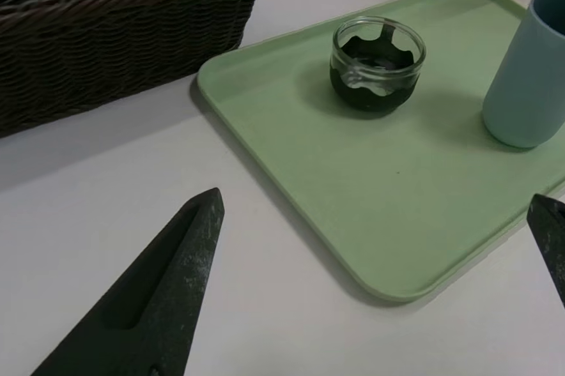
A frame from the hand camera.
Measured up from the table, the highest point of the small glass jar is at 5.3cm.
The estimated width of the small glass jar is 7.0cm.
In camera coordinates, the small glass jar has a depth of 36.6cm.
